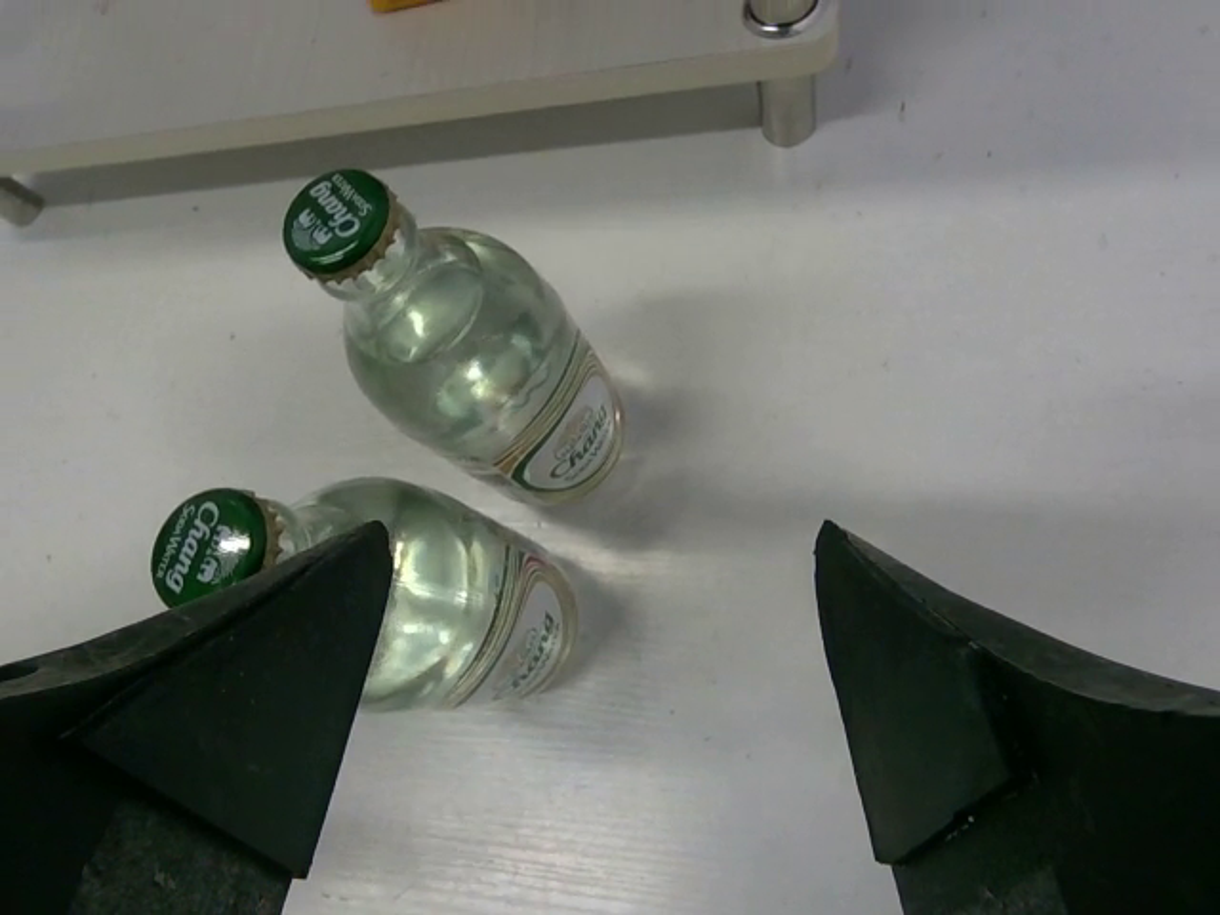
Check whether the width of the bottle seen at x=467, y=351 is under 0.1 metres.
1: No
2: Yes
2
Which one is closer to the lens, the shelf leg seen at x=786, y=100 or the green cap seen at x=214, y=542, in this image?
1: the green cap
2: the shelf leg
1
Say the depth of the bottle seen at x=467, y=351.
1: 0.117 metres
2: 0.069 metres
3: 0.336 metres
4: 0.198 metres
4
